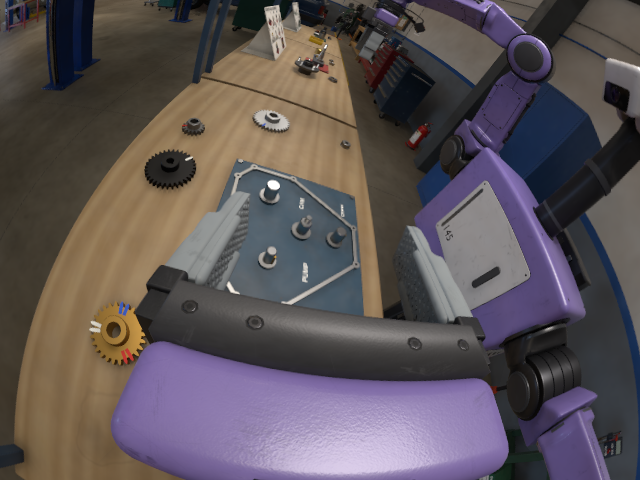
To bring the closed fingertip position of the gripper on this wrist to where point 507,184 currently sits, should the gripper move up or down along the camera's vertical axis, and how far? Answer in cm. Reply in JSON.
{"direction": "up", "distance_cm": 8.4}

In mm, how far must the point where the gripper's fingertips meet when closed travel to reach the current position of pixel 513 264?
315

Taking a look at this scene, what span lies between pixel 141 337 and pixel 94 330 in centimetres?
8.0

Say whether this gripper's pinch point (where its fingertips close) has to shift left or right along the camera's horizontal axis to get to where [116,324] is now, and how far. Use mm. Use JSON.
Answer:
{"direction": "left", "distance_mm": 305}

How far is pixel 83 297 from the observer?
0.896 feet

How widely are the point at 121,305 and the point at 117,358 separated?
8.2 cm

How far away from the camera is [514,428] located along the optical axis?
1205 millimetres

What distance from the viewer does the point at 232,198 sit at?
0.131 meters

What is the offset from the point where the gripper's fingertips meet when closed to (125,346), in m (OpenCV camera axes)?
(-0.283, 0.160, 0.114)

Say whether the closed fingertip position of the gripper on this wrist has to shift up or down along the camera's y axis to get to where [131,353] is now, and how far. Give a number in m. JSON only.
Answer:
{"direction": "down", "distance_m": 0.169}

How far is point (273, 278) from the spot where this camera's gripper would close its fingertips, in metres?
0.296

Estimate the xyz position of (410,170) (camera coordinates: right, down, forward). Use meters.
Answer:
(1.103, -0.847, 2.882)

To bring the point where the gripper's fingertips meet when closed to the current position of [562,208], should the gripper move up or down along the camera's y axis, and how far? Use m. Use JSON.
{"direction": "up", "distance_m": 0.042}

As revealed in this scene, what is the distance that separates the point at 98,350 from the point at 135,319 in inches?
3.18

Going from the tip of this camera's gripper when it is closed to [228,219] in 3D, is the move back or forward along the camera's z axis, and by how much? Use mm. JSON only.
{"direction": "back", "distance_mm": 39}

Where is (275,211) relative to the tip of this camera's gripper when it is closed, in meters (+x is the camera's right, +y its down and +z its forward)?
(-0.094, -0.051, 0.356)

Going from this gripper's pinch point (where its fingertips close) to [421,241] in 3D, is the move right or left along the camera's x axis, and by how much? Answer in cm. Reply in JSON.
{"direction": "right", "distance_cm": 5.3}

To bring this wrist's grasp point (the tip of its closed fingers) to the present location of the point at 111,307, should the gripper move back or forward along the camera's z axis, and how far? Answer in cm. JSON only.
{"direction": "forward", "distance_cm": 13.0}

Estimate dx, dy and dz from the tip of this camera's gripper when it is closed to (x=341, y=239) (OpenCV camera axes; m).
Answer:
(0.039, 0.006, 0.354)

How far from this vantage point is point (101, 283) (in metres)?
0.301
